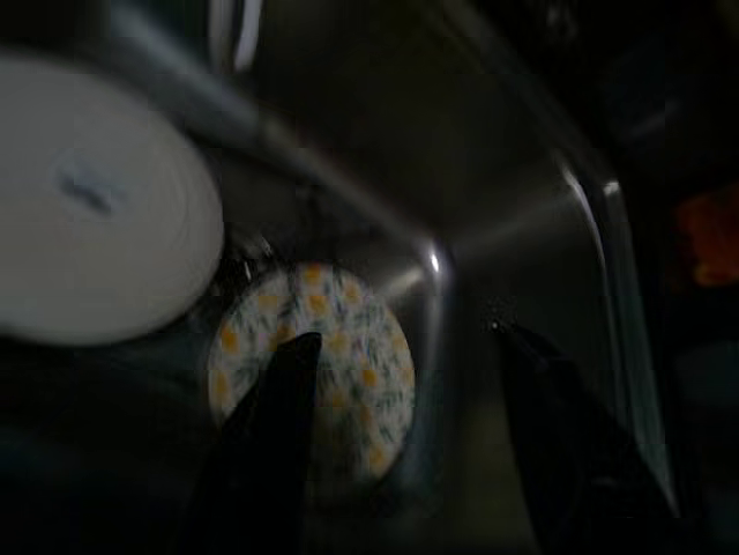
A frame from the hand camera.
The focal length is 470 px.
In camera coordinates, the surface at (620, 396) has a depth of 0.350 m.
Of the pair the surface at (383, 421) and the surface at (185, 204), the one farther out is the surface at (383, 421).
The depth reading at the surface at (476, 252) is 0.503 m.
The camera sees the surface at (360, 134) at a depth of 0.448 m.
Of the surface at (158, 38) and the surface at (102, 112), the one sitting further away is the surface at (158, 38).
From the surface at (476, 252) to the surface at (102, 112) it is 0.361 m.
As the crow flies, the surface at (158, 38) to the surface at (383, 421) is 0.383 m.
